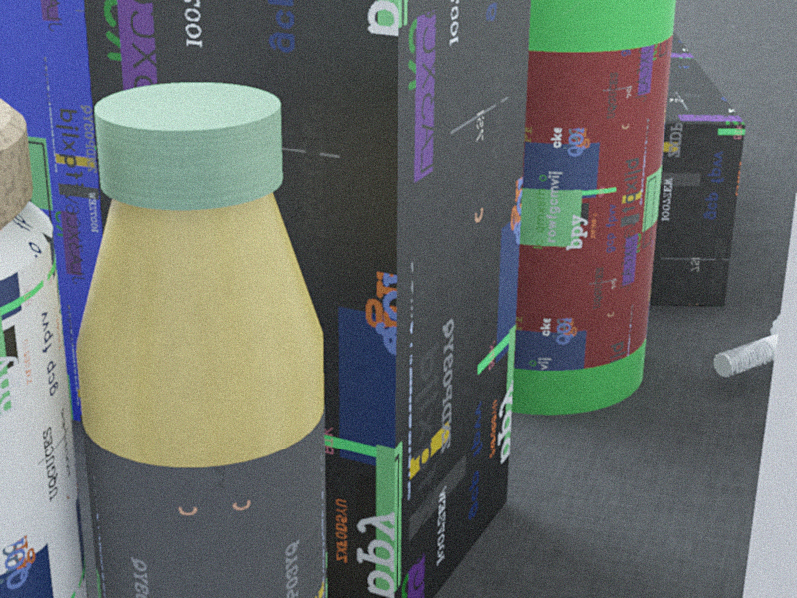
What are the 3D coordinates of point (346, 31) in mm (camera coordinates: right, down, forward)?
(-10, -51, 254)

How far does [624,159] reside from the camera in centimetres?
38.6

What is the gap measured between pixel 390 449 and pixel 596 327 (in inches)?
5.37

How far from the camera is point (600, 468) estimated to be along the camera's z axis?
38.2 centimetres

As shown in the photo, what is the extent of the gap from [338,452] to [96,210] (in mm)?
124

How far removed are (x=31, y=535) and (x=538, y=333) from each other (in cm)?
21.1

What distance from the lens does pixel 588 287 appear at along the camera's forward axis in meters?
0.397

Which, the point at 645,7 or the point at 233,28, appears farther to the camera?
the point at 645,7

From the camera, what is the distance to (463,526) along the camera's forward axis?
1.097 ft

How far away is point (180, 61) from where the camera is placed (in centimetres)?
27.2

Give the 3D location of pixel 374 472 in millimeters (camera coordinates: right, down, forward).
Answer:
(-5, 37, 288)

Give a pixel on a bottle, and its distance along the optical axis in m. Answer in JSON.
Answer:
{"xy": [200, 357], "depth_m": 0.215}

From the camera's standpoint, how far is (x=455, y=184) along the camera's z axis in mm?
289

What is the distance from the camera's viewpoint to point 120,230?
0.217m

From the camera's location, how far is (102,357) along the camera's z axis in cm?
22.0

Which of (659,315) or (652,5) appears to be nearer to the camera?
(652,5)

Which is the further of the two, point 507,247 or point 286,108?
point 507,247

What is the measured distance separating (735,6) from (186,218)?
893 millimetres
